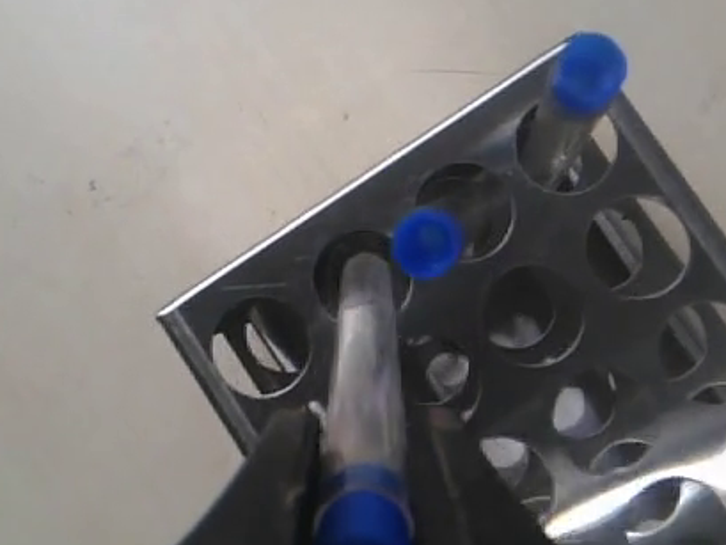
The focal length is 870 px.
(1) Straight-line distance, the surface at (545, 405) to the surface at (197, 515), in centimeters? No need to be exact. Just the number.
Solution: 13
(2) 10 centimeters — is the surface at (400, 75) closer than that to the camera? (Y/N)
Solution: N.
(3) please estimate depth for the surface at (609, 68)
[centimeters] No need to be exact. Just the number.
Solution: 14
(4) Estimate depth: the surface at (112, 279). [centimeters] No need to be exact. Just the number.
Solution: 26
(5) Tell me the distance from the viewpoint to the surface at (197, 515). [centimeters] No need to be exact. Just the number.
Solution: 26
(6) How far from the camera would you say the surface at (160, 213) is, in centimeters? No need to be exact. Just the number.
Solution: 26
